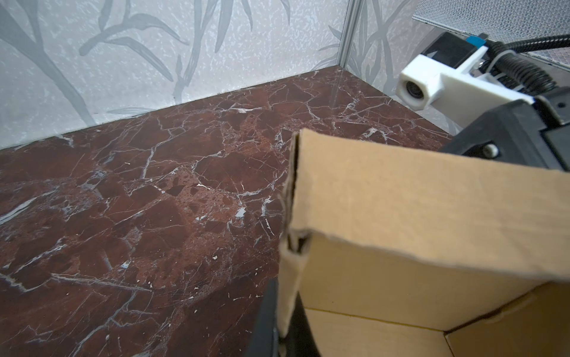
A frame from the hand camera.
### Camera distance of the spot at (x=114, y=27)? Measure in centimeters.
41.3 centimeters

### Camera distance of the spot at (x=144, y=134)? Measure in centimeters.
45.4 centimeters

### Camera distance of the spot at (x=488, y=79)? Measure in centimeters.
15.7 centimeters

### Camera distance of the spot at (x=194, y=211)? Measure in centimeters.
34.3 centimeters

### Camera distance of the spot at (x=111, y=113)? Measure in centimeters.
49.5 centimeters

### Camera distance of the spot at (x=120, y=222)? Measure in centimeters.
32.2 centimeters

